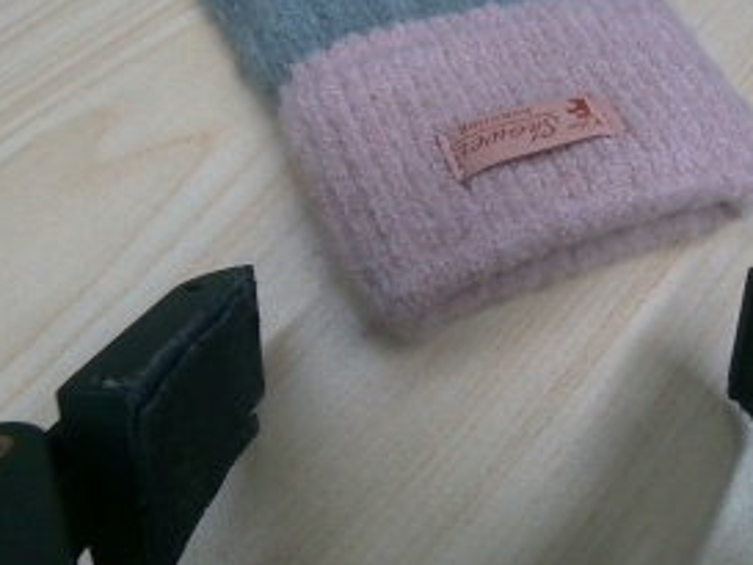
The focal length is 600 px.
(1) In this image, is the pink ribbed cuff narrower than 0.11 metres? Yes or no?
Solution: Yes.
